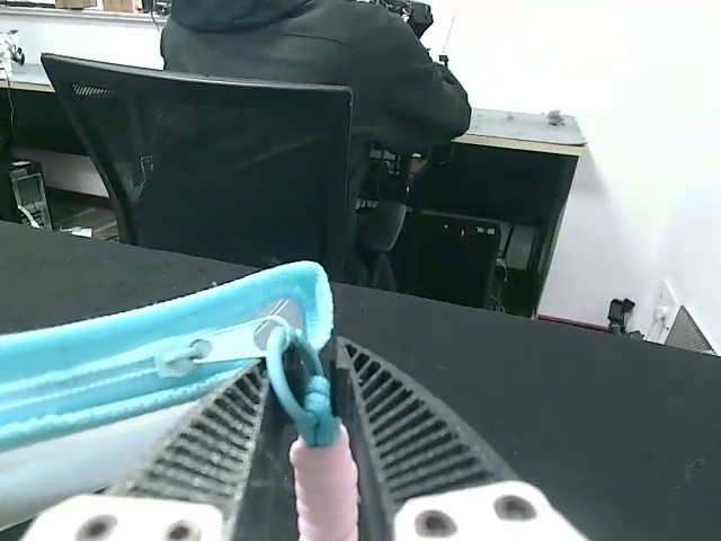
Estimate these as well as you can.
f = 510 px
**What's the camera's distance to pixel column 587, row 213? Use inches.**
Around 61 inches

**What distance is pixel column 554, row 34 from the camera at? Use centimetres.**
Around 147 centimetres

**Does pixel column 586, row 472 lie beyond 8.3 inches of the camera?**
Yep

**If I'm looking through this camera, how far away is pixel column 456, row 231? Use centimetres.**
Around 145 centimetres

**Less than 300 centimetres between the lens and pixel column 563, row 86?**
Yep

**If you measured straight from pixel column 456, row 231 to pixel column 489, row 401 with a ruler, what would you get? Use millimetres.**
Around 1125 millimetres

